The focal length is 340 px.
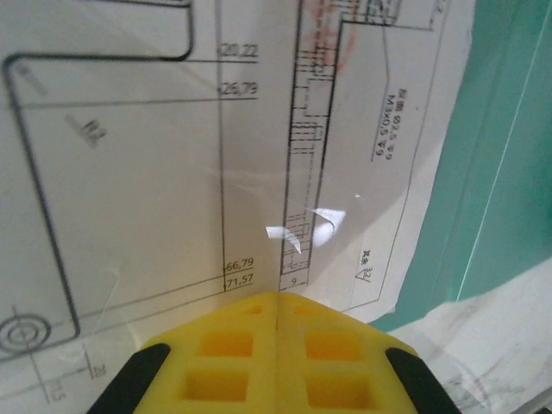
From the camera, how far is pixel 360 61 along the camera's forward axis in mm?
73

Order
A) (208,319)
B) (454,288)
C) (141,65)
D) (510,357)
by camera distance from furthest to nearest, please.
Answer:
(510,357), (454,288), (208,319), (141,65)

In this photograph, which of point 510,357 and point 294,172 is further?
point 510,357

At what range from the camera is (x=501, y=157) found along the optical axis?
0.12m

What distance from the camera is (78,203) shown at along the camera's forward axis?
5.8cm

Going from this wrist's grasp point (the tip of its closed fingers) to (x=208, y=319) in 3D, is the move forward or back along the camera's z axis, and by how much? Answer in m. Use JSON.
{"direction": "back", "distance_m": 0.021}

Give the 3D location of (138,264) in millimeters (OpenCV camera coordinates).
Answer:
(-28, 12, 68)

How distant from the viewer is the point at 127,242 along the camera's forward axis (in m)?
0.07

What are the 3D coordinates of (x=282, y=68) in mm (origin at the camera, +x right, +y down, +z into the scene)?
(1, -27, 65)

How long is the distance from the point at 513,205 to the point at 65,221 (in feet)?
0.53

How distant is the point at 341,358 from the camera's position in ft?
0.23

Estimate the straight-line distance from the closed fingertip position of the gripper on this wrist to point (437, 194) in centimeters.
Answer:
6.4

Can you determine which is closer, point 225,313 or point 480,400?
point 225,313

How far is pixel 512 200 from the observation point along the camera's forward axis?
0.457 ft

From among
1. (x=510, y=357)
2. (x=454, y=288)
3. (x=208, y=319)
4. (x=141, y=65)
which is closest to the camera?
(x=141, y=65)

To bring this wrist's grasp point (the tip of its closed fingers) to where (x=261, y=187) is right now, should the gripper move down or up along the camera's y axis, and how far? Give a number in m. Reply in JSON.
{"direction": "up", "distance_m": 0.034}

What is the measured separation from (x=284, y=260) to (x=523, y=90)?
98 mm

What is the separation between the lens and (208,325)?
7.2cm

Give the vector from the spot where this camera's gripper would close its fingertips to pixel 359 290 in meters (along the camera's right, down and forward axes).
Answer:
(0.027, -0.002, 0.015)

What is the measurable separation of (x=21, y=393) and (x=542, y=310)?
0.29 m

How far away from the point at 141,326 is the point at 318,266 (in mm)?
47

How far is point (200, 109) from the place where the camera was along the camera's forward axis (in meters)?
0.06

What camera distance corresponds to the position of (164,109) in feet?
0.19

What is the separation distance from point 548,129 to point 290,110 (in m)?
0.12

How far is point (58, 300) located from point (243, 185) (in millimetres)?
42

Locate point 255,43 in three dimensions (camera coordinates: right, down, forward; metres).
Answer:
(-0.003, -0.029, 0.061)

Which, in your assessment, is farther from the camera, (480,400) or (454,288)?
(480,400)
